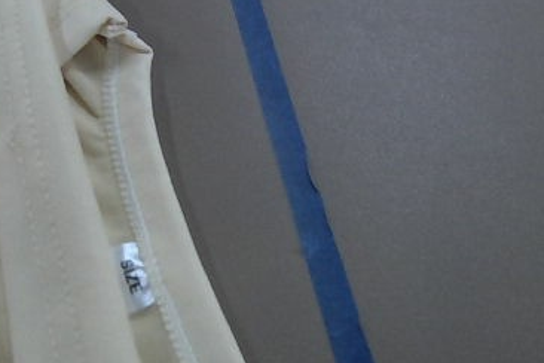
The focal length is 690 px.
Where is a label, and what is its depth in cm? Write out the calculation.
Position in the image: (138, 296)
Edges: (123, 243), (143, 308)
Apparent size = √((143 - 123)² + (308 - 243)²) = 68 px
Real size ≈ 2.0 cm
Distance from the camera = focal length · real size / apparent size = 690 · 2.0 / 68 = 20.3 cm
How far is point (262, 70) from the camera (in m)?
0.229
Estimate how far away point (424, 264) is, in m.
0.196
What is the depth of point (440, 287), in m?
0.193
